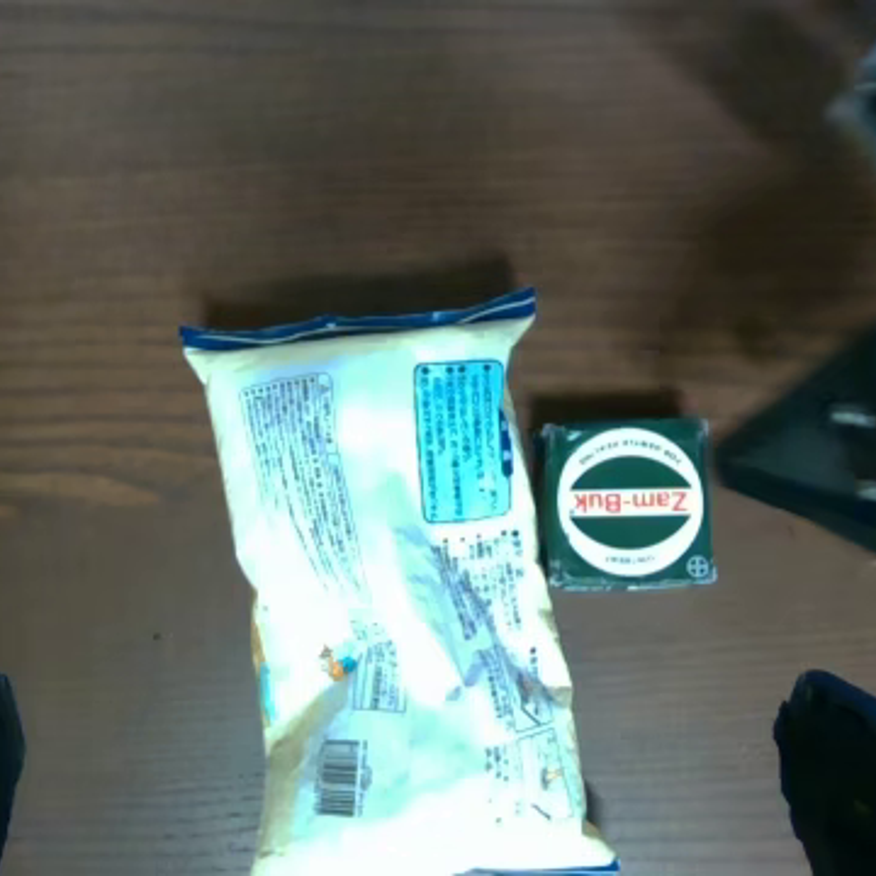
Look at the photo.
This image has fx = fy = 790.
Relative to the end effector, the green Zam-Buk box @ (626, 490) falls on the right.
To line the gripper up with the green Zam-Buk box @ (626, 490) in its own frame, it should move 88 mm right and 76 mm down.
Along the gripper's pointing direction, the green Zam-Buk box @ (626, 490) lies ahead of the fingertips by 189 mm.
